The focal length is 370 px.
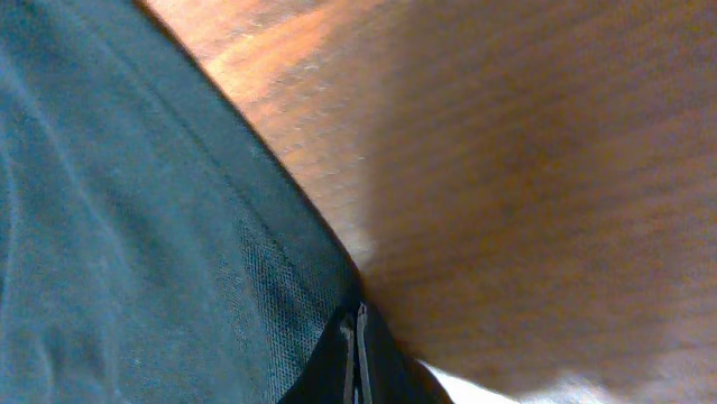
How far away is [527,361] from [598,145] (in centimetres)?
5.0

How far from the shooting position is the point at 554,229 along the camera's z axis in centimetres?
7.6

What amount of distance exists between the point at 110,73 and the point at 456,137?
0.113 m

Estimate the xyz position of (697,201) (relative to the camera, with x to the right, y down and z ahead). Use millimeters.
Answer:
(62, 0, 67)

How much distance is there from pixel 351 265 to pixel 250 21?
0.226 ft

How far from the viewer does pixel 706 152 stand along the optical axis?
0.212 feet

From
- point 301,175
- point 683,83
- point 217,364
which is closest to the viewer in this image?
point 683,83

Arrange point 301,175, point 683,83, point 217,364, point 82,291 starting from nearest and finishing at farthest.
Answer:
point 683,83 < point 301,175 < point 217,364 < point 82,291

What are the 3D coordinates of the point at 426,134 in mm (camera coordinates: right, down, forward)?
(15, -15, 83)

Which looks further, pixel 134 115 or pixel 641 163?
pixel 134 115

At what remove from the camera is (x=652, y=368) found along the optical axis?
0.075m

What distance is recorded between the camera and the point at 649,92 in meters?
0.066

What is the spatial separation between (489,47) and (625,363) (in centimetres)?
7.1

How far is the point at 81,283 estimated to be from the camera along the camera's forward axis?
147 mm

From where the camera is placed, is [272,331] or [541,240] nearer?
[541,240]

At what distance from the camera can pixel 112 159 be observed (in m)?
0.125

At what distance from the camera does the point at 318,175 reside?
9.5 centimetres

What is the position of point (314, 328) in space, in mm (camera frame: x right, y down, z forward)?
(-12, 35, 100)

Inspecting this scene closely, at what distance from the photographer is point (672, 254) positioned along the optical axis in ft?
0.228

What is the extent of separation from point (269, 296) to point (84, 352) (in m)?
0.114

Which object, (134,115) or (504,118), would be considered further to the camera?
(134,115)

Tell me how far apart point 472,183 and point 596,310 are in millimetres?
37

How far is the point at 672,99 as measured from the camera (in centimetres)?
6.5
